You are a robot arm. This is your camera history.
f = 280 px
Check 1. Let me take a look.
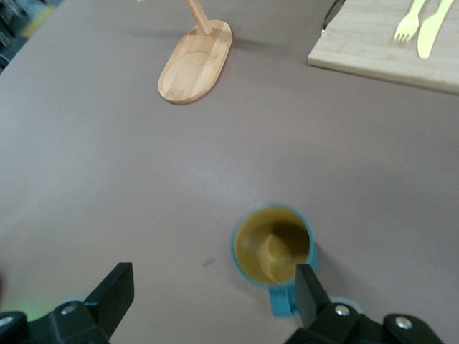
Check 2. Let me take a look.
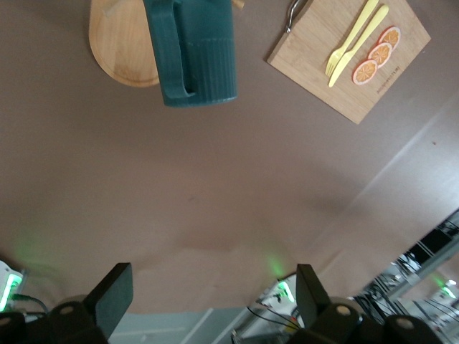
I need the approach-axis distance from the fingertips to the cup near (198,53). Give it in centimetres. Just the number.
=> 8.4
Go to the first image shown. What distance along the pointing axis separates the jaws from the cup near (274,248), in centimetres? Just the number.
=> 19.7
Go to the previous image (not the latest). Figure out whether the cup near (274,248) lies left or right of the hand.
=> right
